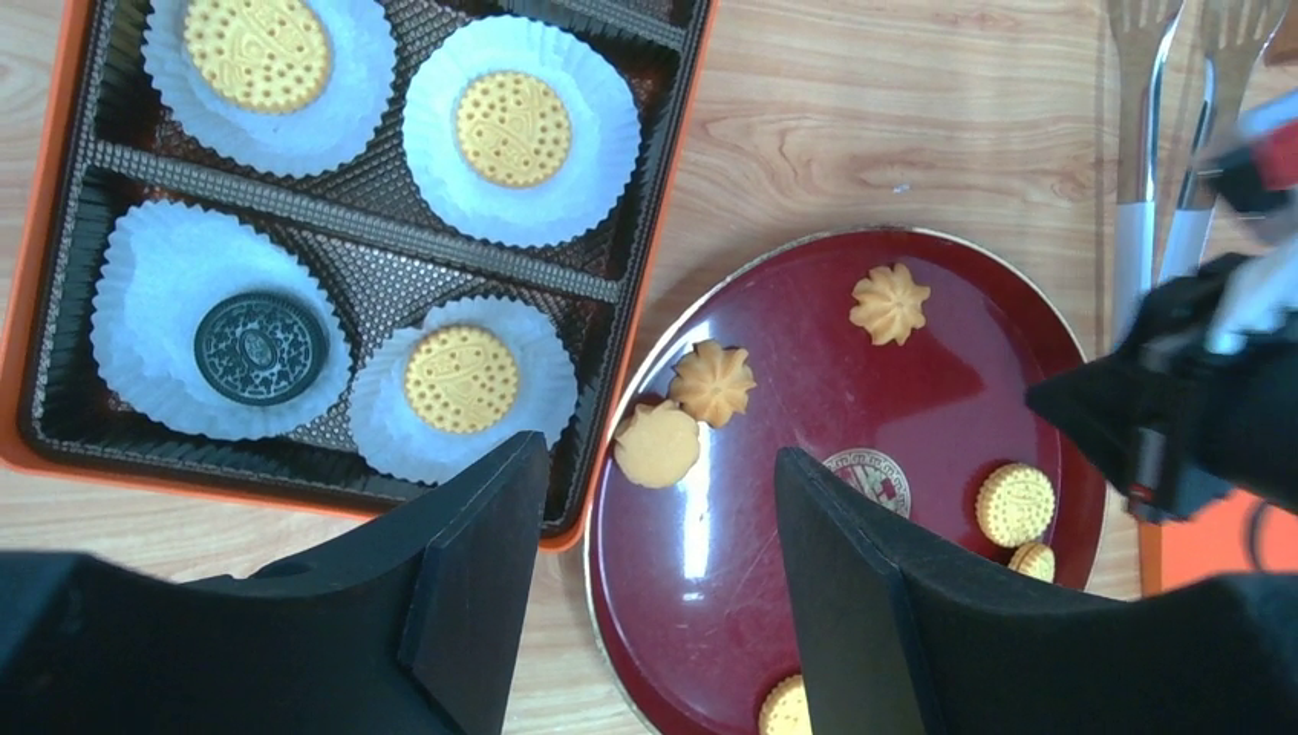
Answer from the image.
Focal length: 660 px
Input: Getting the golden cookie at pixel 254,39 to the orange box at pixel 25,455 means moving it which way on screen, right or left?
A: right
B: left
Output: B
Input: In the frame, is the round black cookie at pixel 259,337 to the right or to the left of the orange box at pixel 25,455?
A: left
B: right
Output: B
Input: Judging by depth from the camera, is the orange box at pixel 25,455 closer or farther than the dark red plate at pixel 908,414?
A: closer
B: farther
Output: A
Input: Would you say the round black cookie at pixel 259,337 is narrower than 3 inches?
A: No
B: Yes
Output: B
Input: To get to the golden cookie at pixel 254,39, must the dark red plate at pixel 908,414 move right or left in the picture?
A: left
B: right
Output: A
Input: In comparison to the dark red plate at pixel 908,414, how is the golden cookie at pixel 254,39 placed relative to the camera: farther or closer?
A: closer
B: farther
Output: A
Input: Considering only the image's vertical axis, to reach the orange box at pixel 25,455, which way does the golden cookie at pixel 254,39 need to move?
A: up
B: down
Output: B
